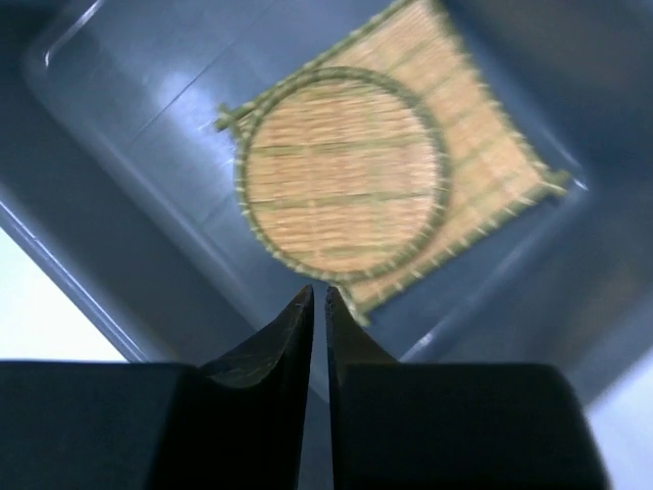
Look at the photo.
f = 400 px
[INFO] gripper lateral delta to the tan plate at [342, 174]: 1.0 cm to the right.
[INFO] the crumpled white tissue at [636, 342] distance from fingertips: Crumpled white tissue not found.
